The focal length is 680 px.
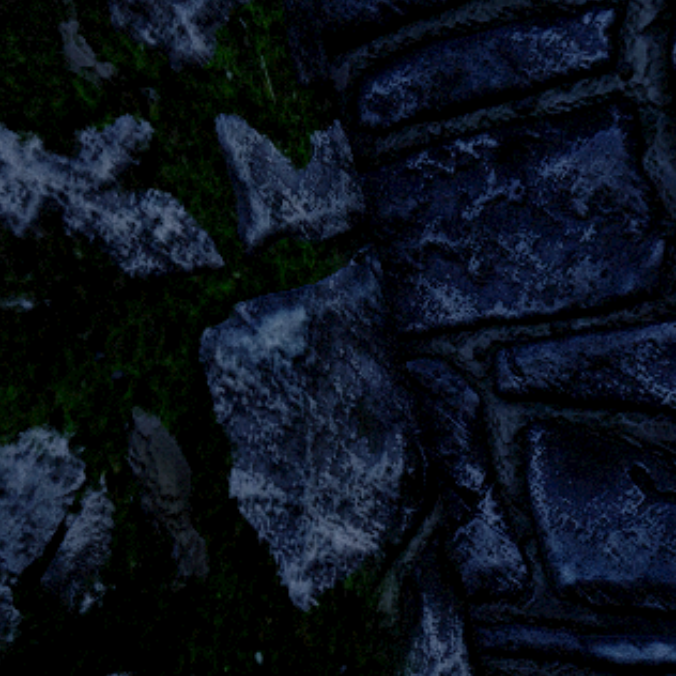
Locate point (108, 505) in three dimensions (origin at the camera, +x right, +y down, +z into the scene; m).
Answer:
(-0.37, 0.26, 1.13)

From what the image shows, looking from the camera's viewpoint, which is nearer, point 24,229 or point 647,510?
point 24,229

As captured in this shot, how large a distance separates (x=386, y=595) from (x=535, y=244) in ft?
3.20

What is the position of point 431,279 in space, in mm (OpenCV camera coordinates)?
(269, -176, 1957)

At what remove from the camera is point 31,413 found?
103 cm

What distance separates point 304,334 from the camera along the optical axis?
1649 millimetres

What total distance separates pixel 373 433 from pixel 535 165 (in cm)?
82

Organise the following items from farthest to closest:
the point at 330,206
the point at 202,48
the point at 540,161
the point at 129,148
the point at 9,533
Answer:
the point at 330,206, the point at 540,161, the point at 202,48, the point at 129,148, the point at 9,533

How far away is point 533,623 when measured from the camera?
2101 mm

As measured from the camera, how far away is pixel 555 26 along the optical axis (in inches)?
63.3

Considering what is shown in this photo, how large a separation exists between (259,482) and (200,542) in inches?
7.7

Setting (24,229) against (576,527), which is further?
(576,527)

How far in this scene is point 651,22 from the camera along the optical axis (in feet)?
4.95

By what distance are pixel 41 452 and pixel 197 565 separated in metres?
0.38

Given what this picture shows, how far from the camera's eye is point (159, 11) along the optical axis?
1.36 m

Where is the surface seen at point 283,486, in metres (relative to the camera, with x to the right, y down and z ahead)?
(-0.12, 0.31, 1.51)

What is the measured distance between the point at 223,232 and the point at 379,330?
0.66 metres

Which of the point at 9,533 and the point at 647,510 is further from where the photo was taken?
the point at 647,510

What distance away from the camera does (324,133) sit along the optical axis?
1852mm

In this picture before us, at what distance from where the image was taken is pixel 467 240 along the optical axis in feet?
6.14

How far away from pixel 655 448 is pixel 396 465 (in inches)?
26.5

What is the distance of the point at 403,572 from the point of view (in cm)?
189

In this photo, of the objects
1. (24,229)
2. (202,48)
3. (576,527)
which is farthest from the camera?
(576,527)
